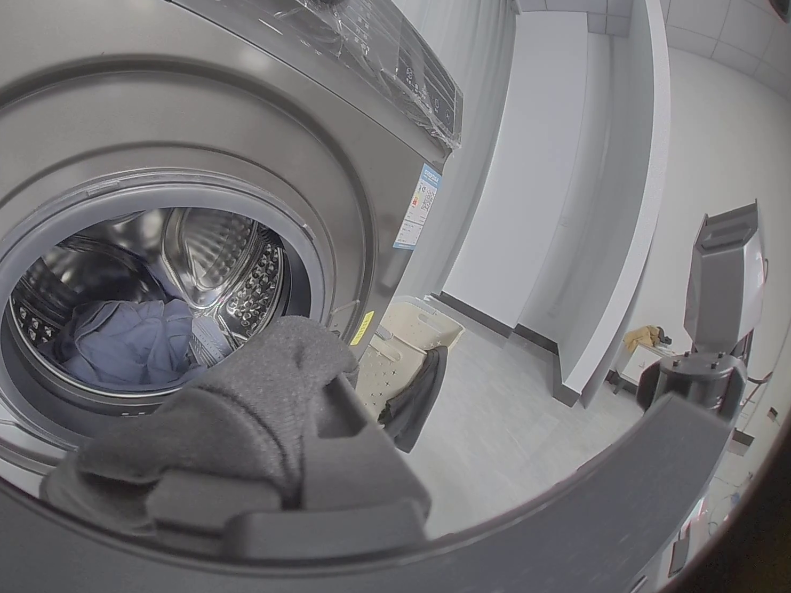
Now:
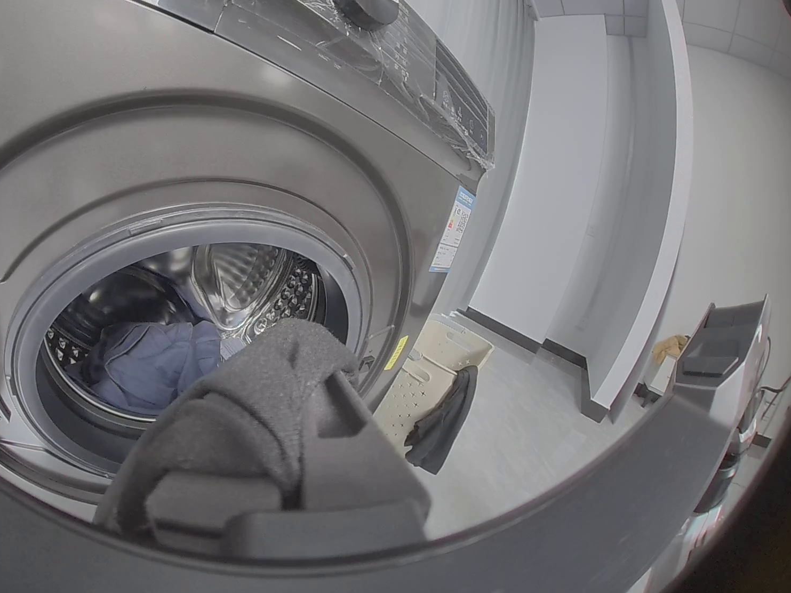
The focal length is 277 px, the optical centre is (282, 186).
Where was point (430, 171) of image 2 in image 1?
[393, 146]
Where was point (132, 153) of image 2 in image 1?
[92, 117]
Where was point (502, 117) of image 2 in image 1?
[479, 106]
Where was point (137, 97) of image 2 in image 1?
[97, 62]
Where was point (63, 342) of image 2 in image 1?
[35, 322]
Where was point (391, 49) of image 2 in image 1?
[352, 23]
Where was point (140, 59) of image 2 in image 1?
[101, 26]
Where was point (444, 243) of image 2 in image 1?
[408, 220]
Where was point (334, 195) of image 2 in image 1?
[294, 165]
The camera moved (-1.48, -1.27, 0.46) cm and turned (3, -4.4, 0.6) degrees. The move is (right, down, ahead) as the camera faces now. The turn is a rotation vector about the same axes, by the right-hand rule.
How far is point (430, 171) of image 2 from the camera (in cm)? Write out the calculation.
Same point in image 1: (393, 146)
Lens distortion: too large to triangulate
Depth ≈ 25.3 cm
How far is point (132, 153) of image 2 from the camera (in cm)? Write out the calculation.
Same point in image 1: (92, 117)
Lens distortion: too large to triangulate
Depth ≈ 14.1 cm
